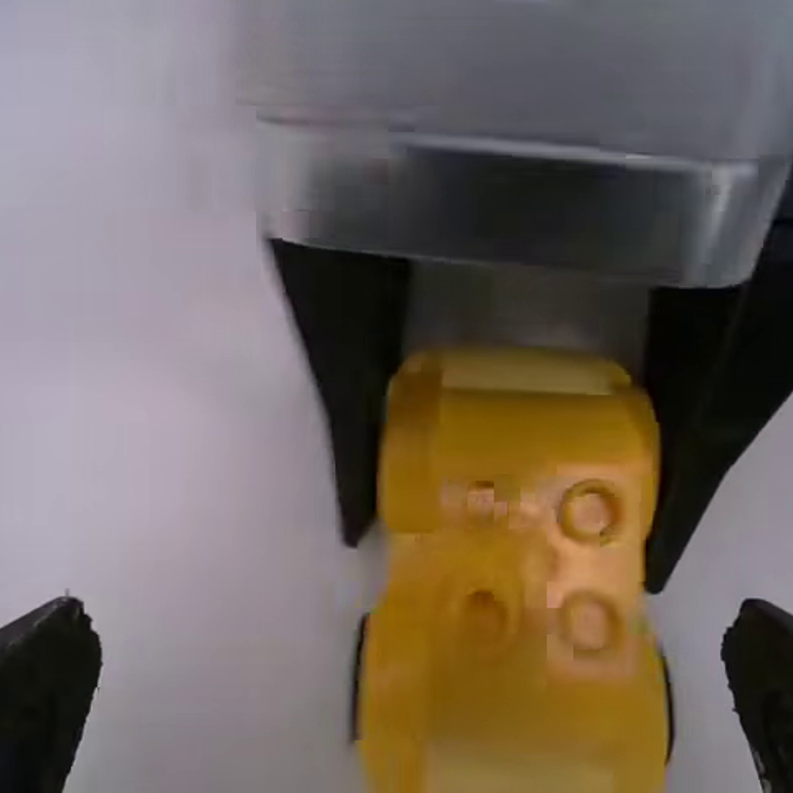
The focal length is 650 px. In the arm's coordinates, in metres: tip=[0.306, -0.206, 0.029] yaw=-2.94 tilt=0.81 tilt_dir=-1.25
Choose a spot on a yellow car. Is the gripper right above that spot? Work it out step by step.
Yellow car: at (521, 579)
Going straight down, the gripper lands at: (424, 635)
Offset right in the image ≈ 0.018 m
Offset up in the image ≈ 0.011 m
Image right, in the arm's axes = (cos(yaw), sin(yaw)) = (cos(-2.94), sin(-2.94)) = (-0.980, -0.200)
Image up, in the arm's axes = (-sin(yaw), cos(yaw)) = (0.200, -0.980)
Move = offset right · image right + offset up · image up = 0.018 · (-0.980, -0.200) + 0.011 · (0.200, -0.980) = (-0.015, -0.014) m
Goal = tip + move = (0.306, -0.206) + (-0.015, -0.014) = (0.291, -0.220) m
Length of the move = √((-0.015)² + (-0.014)²) = 0.021 m
Lined up (within 0.02 m)? 0.021 ≥ 0.02, so no
